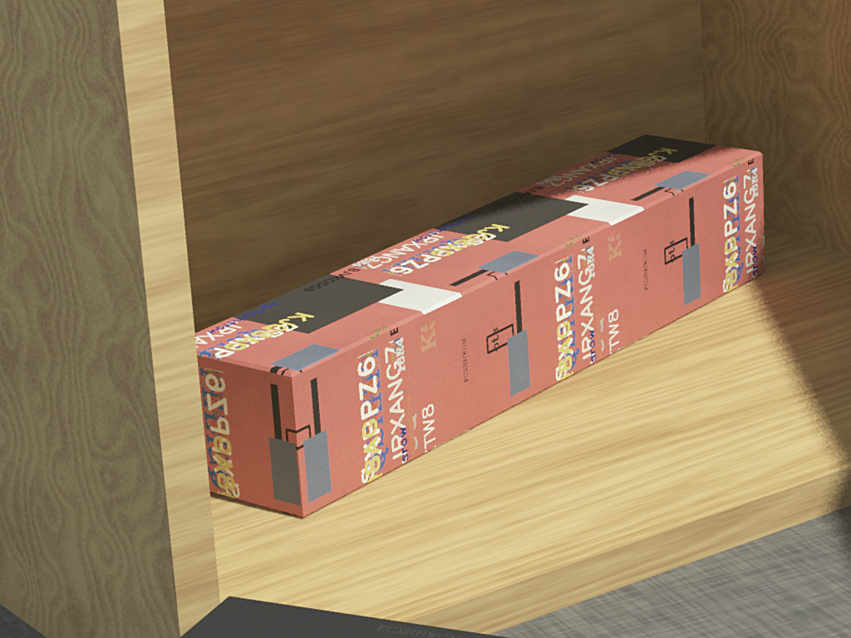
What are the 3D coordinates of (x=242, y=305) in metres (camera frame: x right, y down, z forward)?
(-0.052, -0.004, 0.826)

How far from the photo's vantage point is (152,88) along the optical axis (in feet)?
1.89

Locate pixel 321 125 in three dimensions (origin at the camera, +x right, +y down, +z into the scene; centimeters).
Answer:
(-3.0, -5.5, 82.7)

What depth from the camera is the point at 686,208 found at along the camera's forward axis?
813 mm

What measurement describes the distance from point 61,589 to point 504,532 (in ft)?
0.35

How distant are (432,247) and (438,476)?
3.05 inches

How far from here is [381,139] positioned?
83.9 cm

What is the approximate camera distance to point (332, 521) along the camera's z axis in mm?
701

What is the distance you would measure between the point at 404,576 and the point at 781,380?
0.486 feet

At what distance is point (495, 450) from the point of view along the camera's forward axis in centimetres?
73.7

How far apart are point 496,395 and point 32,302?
0.532ft

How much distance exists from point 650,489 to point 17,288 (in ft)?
0.55

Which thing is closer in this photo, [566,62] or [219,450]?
[219,450]

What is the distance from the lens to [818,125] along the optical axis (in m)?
0.86

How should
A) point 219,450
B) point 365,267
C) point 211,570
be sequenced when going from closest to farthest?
point 211,570 < point 219,450 < point 365,267

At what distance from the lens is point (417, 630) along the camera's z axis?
22.74 inches

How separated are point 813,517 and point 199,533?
0.571 ft

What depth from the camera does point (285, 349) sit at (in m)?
0.71

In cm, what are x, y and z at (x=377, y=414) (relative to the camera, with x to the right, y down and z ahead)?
(-1.2, 2.4, 71.9)

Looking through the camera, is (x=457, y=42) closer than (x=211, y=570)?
No

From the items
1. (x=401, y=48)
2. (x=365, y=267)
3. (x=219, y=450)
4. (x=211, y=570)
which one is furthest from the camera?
(x=401, y=48)

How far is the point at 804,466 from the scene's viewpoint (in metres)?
0.71

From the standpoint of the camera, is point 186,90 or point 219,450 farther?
point 186,90
